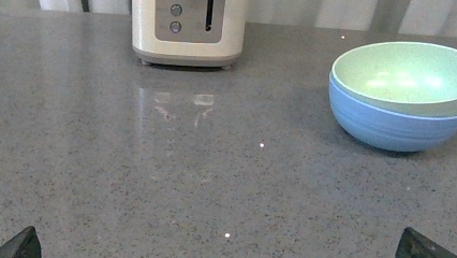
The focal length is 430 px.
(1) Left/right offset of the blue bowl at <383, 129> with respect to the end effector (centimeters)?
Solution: Just about 18.2 centimeters right.
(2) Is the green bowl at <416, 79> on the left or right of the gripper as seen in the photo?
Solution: It's right for the green bowl at <416, 79>.
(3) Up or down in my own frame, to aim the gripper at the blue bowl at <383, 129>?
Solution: In the gripper frame, the vertical direction toward the blue bowl at <383, 129> is down.
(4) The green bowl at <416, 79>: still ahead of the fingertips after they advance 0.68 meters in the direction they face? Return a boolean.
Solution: False
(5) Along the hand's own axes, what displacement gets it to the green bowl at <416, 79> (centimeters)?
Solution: You'd move 25.2 centimeters right, 9.0 centimeters down and 35.7 centimeters forward.
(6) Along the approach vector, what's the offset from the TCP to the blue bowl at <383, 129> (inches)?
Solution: Roughly 10.6 inches.
